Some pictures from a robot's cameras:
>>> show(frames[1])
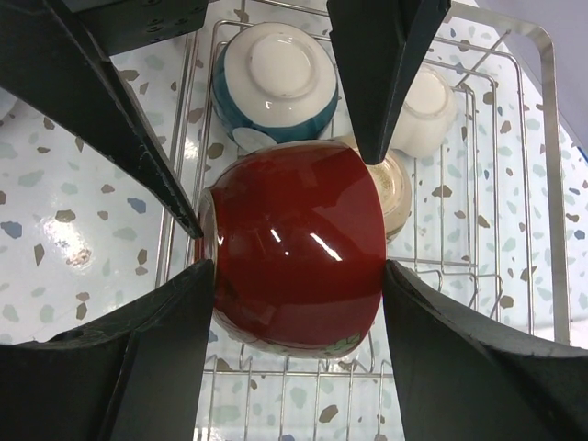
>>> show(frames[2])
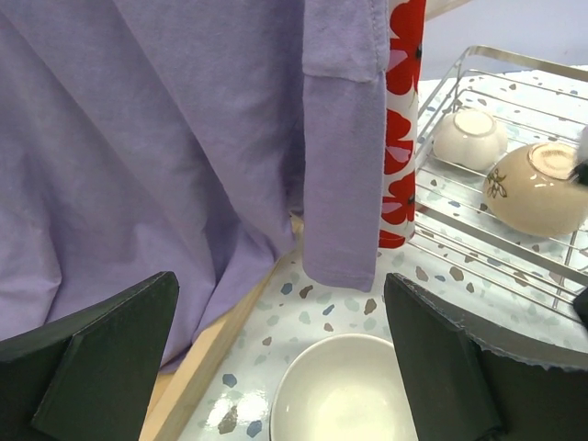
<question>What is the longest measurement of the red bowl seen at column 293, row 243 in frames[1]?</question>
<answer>97 millimetres</answer>
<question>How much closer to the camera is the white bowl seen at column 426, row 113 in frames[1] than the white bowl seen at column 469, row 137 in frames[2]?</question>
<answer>127 millimetres</answer>
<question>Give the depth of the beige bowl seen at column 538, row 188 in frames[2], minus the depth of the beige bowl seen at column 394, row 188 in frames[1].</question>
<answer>92 millimetres</answer>
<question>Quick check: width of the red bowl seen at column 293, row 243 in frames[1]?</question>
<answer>68 millimetres</answer>
